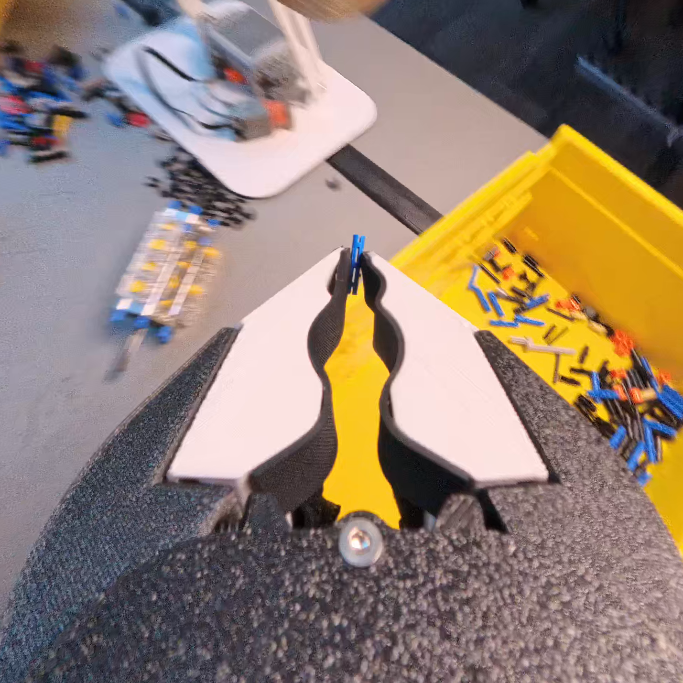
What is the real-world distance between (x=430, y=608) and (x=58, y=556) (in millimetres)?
51

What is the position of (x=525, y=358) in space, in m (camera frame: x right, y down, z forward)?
(0.138, 0.009, 0.283)

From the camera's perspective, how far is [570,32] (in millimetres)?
1312

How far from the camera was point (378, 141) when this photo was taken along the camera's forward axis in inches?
13.32

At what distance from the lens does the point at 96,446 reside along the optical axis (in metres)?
0.266

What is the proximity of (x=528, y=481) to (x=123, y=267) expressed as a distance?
0.317 metres

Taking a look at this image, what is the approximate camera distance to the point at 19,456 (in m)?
0.263

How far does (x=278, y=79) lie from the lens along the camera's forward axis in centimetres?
31.5

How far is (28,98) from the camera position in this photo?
33.4 centimetres

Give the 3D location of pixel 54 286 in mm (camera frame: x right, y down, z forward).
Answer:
(-212, -45, 293)

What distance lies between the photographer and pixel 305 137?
0.332m

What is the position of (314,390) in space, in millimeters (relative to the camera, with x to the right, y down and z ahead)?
(-5, 9, 82)

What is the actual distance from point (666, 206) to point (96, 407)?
0.378m

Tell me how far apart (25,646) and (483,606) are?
5.5 centimetres

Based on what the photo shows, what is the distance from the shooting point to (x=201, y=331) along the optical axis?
0.287 meters

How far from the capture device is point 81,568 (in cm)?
5.9
